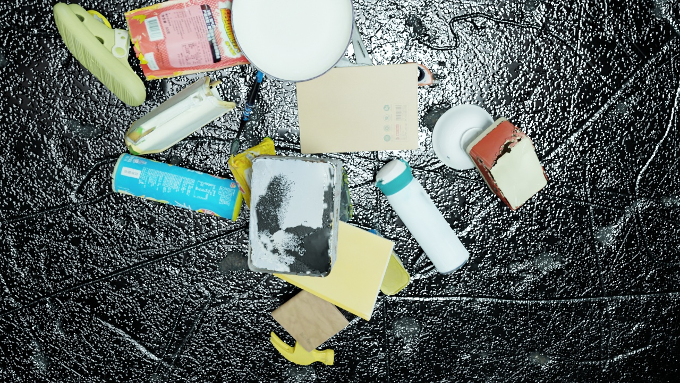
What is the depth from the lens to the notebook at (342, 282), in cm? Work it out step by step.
Edges: (273, 274), (369, 320)
Physical size parallel to the image plane ≈ 18.7 cm
Apparent size = √((369 - 273)² + (320 - 274)²) = 106 px
Focal length ≈ 490 px
Distance from the camera = focal length · physical size / apparent size = 490 · 18.7 / 106 = 86.4 cm
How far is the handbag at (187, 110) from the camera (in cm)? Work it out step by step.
Edges: (124, 141), (219, 83)
Physical size parallel to the image plane ≈ 17.4 cm
Apparent size = √((219 - 124)² + (141 - 83)²) = 111 px
Distance from the camera = focal length · physical size / apparent size = 490 · 17.4 / 111 = 76.8 cm
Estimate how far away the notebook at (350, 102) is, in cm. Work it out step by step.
Edges: (297, 106), (417, 106)
Physical size parallel to the image plane ≈ 20.8 cm
Apparent size = 417 - 297 = 120 px
Distance from the camera = focal length · physical size / apparent size = 490 · 20.8 / 120 = 84.9 cm
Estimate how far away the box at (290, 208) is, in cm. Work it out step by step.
Edges: (295, 156), (295, 274)
Physical size parallel to the image plane ≈ 19.1 cm
Apparent size = 274 - 156 = 118 px
Distance from the camera = focal length · physical size / apparent size = 490 · 19.1 / 118 = 79.3 cm
